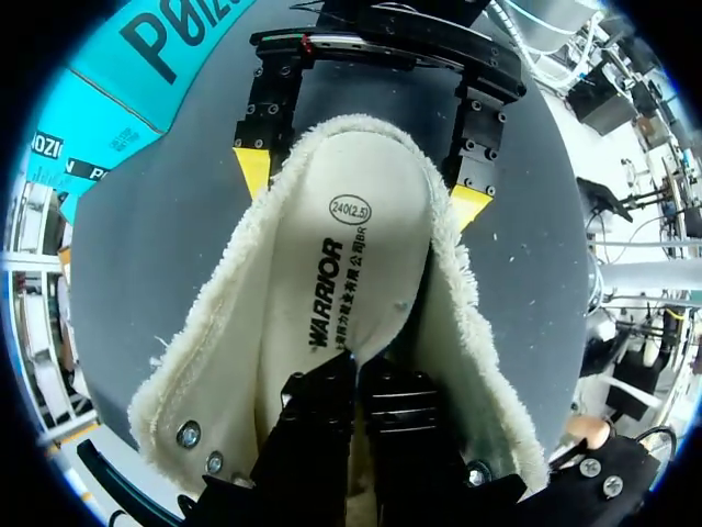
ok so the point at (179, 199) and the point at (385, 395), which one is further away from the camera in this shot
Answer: The point at (179, 199).
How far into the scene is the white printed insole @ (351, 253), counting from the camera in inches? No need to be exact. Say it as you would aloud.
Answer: Four inches.
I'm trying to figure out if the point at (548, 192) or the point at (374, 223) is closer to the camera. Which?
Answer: The point at (374, 223).
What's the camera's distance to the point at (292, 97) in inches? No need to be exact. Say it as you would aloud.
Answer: Three inches.
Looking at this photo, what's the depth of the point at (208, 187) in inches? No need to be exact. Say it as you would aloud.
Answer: Five inches.
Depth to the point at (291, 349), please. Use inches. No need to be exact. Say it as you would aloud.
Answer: Four inches.
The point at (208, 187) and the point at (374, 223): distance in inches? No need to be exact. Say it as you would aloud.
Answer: Five inches.
